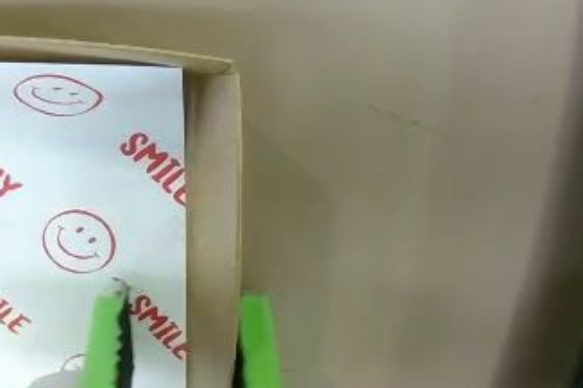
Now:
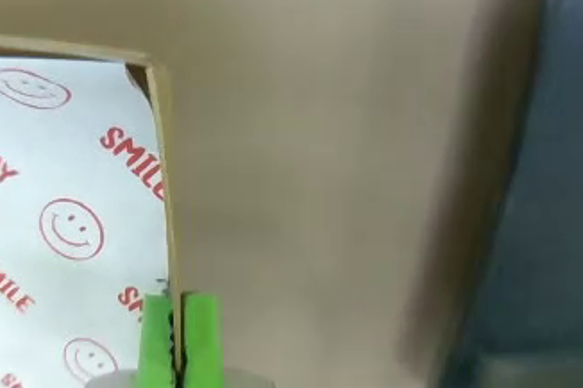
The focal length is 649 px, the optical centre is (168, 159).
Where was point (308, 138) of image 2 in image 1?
[342, 309]
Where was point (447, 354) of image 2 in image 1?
out of view
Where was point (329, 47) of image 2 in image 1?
[372, 202]
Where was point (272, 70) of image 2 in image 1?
[296, 232]
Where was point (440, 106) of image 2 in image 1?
[512, 264]
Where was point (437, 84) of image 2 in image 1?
[509, 239]
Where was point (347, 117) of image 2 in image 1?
[393, 283]
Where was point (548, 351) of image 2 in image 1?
out of view
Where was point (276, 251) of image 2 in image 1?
out of view
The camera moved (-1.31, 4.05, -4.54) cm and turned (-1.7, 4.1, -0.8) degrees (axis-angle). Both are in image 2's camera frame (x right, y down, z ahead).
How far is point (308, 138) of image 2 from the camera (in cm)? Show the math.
Match in image 1: (342, 309)
Lens distortion: too large to triangulate
Depth by eye ≈ 20.6 cm
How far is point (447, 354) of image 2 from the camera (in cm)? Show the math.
Match in image 1: out of view, so can't triangulate
Depth by eye ≈ 22.2 cm
